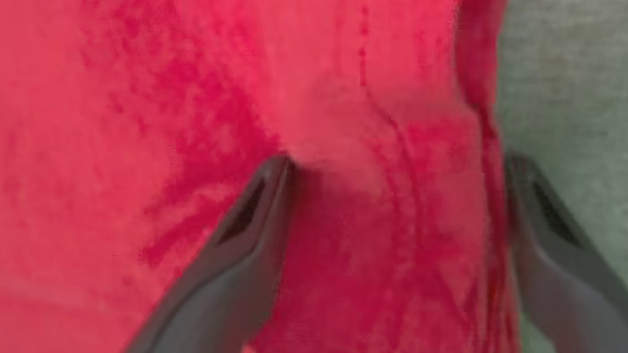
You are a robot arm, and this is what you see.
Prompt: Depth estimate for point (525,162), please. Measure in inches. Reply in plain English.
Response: Looking through the camera, point (525,162) is about 3.3 inches away.

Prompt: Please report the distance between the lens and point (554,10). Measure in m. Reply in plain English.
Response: Point (554,10) is at a depth of 0.074 metres.

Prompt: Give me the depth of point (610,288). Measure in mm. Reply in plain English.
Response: Along the camera's viewing axis, point (610,288) is 68 millimetres out.

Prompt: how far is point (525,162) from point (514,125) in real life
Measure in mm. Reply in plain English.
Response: The distance from point (514,125) to point (525,162) is 6 millimetres.

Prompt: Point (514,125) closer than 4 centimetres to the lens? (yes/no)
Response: No.

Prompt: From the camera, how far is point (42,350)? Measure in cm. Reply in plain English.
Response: Point (42,350) lies at roughly 15.5 centimetres from the camera.

